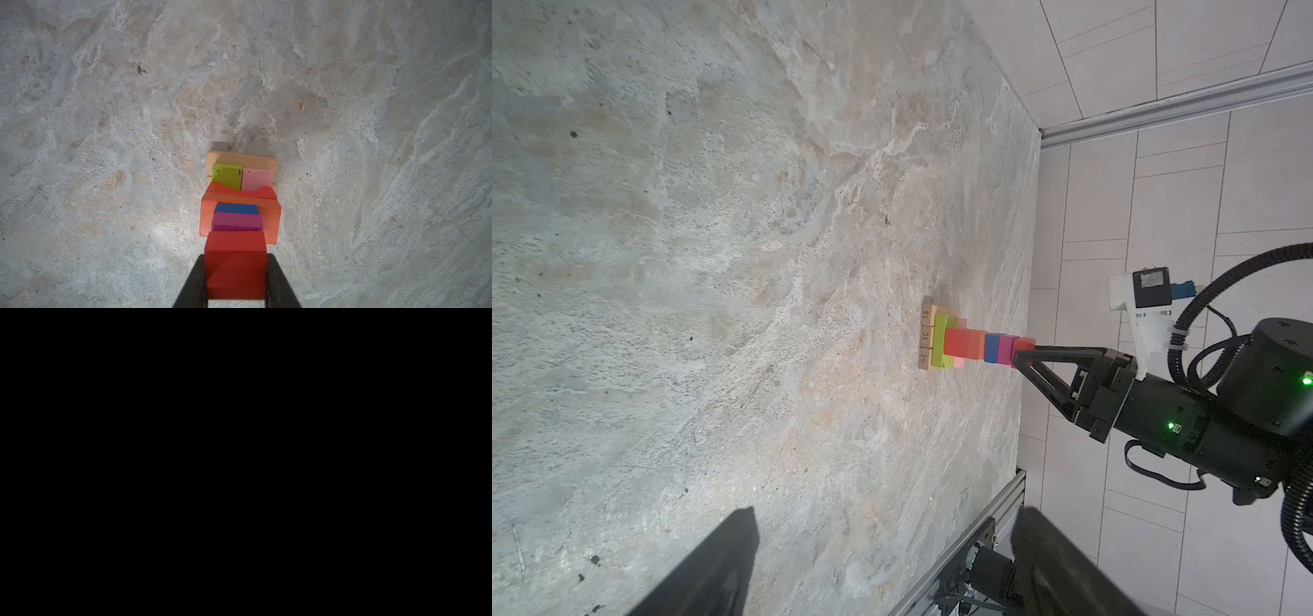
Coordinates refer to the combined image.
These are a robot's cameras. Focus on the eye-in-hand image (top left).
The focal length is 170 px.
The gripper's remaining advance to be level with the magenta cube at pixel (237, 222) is 0.019 meters.
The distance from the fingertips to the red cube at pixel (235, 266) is 0.014 meters.
